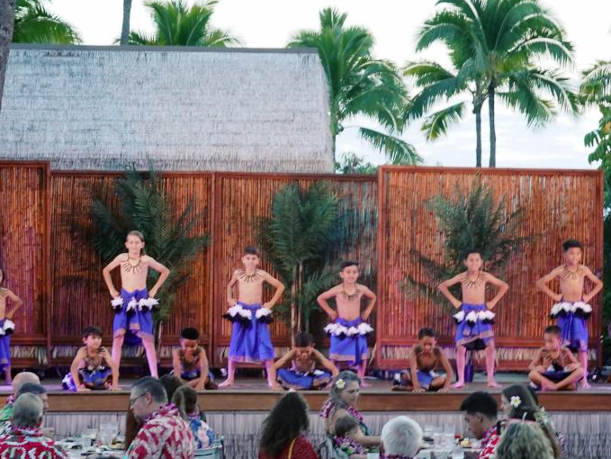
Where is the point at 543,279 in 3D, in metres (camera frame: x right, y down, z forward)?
(2.21, 0.46, 13.05)

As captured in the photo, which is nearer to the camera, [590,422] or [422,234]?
[590,422]

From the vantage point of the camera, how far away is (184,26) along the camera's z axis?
3354 centimetres

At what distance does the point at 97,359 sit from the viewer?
1231 cm

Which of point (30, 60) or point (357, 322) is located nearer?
point (357, 322)

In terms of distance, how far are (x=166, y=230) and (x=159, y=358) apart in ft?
4.15

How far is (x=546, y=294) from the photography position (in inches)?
542

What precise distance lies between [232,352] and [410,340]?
74.8 inches

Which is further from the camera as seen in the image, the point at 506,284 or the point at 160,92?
the point at 160,92

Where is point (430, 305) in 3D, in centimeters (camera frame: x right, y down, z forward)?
(122, 74, 1377)

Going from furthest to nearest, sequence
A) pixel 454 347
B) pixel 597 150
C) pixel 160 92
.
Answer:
pixel 597 150
pixel 160 92
pixel 454 347

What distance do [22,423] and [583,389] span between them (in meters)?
6.90

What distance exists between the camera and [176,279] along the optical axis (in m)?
13.9

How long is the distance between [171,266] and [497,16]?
19175 millimetres

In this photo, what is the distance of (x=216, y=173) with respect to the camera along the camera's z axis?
46.2 feet

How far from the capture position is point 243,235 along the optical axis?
14.1m

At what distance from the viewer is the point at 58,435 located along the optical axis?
1143 centimetres

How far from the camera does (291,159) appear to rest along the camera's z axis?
15758mm

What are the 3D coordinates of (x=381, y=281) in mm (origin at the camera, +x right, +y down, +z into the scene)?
(748, 506, 13778)

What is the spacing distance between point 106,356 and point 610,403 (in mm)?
4296

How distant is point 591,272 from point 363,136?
83.0ft

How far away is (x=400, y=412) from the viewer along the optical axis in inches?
459

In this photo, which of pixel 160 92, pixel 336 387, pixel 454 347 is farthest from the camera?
pixel 160 92
